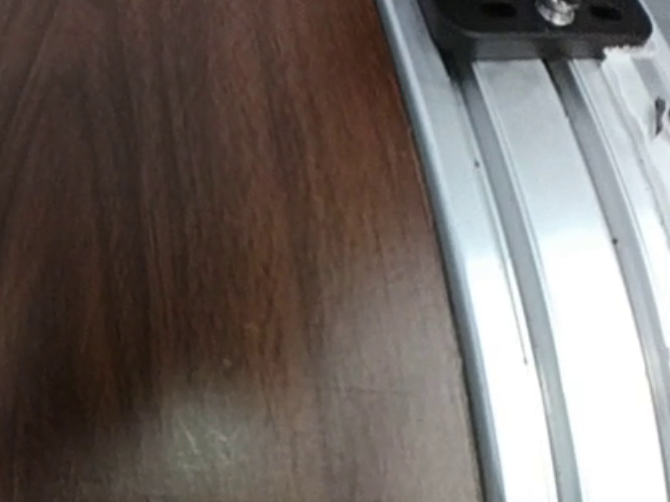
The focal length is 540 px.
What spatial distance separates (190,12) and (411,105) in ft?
0.228

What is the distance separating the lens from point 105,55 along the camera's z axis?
0.137 metres

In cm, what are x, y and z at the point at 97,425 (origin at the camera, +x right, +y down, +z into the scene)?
(-4.9, 3.7, 10.2)

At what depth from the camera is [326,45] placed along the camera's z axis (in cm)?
13.8

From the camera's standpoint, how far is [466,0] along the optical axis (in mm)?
132

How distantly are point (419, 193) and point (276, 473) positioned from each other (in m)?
0.068

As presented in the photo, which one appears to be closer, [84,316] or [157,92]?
[84,316]

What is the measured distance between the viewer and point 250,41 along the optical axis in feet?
0.456

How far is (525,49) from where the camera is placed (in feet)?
0.436

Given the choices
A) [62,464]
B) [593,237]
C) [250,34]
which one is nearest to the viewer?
[62,464]

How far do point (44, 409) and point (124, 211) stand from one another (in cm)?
4.9

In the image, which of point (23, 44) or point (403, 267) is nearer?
point (403, 267)

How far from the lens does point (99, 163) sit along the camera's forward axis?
0.124 meters

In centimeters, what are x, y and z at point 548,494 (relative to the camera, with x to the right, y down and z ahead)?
(4.5, 4.9, 9.8)

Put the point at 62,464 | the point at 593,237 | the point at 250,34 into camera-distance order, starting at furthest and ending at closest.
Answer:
the point at 250,34, the point at 593,237, the point at 62,464

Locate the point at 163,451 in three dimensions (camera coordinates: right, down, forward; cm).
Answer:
(-3.4, 4.1, 10.1)

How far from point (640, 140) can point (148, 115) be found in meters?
0.129

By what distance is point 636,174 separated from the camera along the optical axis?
0.408 feet

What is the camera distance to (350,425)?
0.104 metres

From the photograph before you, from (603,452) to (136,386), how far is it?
0.100 meters

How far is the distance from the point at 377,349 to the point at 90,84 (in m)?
0.103

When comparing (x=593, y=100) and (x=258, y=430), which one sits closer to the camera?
(x=258, y=430)

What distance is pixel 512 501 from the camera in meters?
0.098
